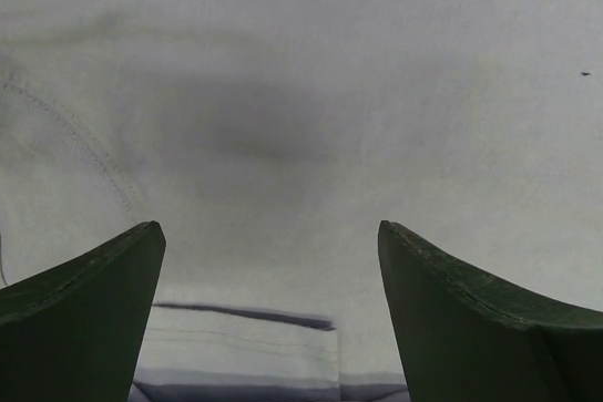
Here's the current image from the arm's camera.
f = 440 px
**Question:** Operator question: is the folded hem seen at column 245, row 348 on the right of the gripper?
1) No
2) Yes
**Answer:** 1

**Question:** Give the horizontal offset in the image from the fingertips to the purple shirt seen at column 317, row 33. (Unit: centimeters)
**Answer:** Right: 1.7 cm

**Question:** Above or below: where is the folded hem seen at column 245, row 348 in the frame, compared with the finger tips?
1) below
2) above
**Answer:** 1

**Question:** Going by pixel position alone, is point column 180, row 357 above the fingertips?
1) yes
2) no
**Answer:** 2

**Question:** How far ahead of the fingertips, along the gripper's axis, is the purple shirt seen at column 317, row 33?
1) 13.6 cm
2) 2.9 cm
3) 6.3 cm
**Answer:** 3

